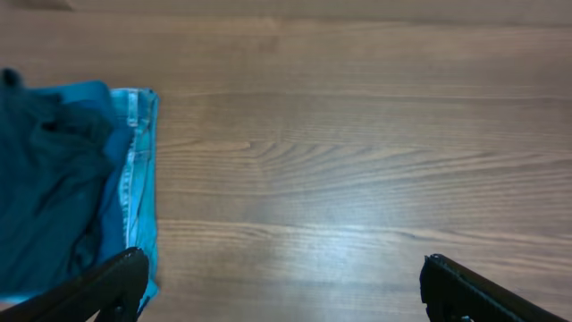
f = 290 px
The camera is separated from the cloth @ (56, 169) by 32.4 centimeters.
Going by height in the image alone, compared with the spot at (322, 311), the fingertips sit higher.
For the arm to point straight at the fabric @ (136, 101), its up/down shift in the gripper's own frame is 2.8 centimeters down.
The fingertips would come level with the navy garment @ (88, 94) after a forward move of 29.7 centimeters.
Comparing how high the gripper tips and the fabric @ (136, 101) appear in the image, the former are lower.
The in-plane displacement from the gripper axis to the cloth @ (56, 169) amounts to 26.0 centimeters left and 7.9 centimeters down.
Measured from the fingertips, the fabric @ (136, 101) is 38.2 centimeters away.
